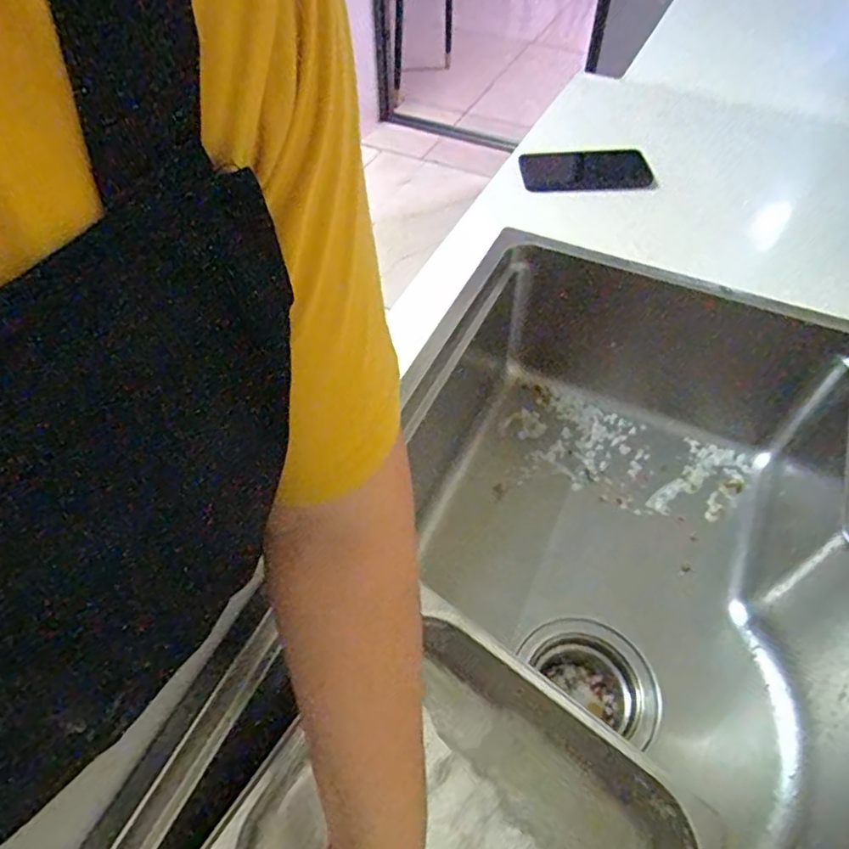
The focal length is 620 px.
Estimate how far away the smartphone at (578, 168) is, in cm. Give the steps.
Edge pixels: (521, 174), (650, 169)
Actual size parallel to the image plane ≈ 16.3 cm
Apparent size = √((650 - 521)² + (174 - 169)²) = 129 px
Depth = focal length × actual size / apparent size = 620 × 16.3 / 129 = 78.3 cm
